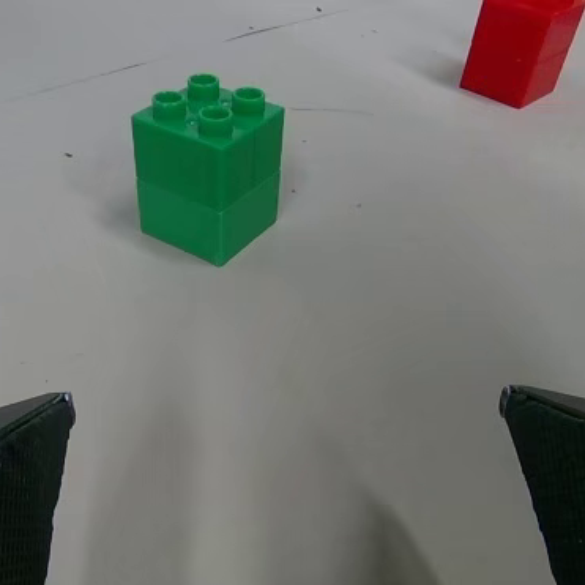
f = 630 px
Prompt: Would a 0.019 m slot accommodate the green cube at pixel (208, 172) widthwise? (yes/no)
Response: No.

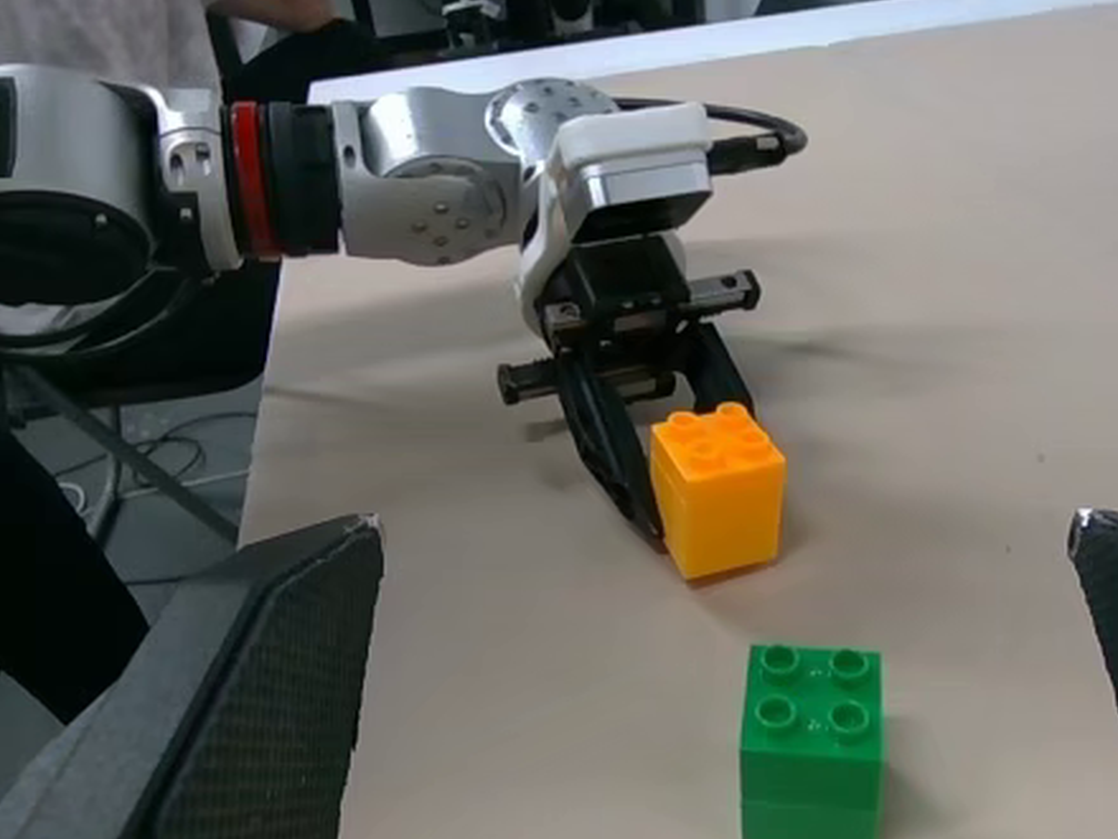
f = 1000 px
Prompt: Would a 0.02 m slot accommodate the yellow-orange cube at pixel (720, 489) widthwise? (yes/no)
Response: No.

